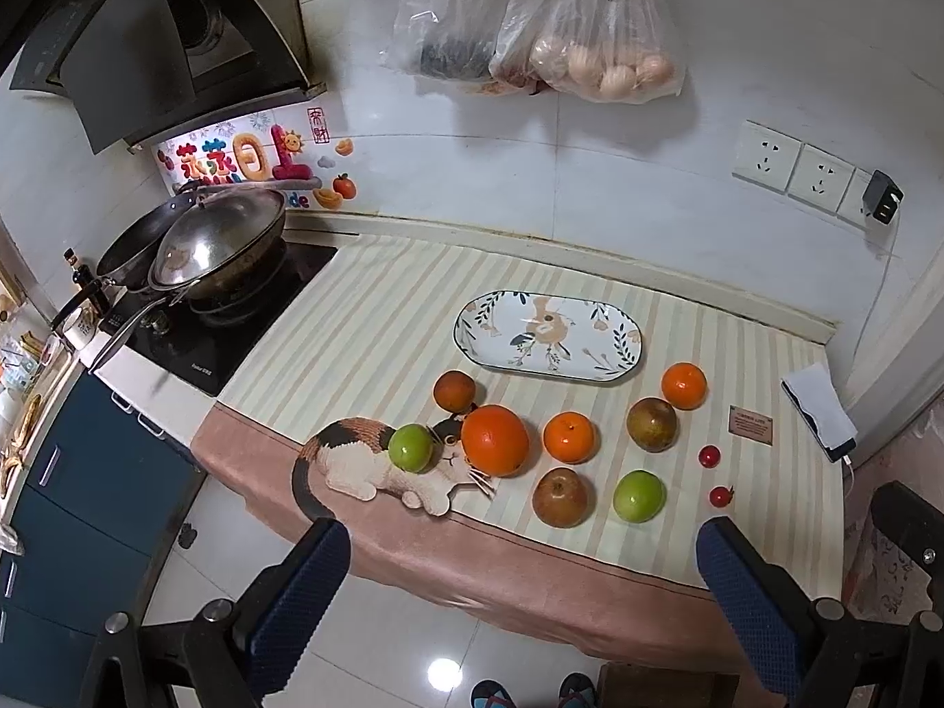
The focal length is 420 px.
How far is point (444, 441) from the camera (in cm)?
55.0
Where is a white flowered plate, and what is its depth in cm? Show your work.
Position in the image: (525, 331)
Edges: (456, 322), (641, 348)
Apparent span = √((641 - 456)² + (348 - 322)²) = 187 px
True span ≈ 28.5 cm
Depth = focal length × true span / apparent span = 420 × 28.5 / 187 = 64.0 cm
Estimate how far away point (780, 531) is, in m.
0.464
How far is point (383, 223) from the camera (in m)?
0.799
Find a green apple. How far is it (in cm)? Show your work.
Position in the image: (639, 492)
Edges: (627, 521), (651, 473)
Apparent span = √((651 - 627)² + (521 - 473)²) = 54 px
True span ≈ 6.2 cm
Depth = focal length × true span / apparent span = 420 × 6.2 / 54 = 48.2 cm
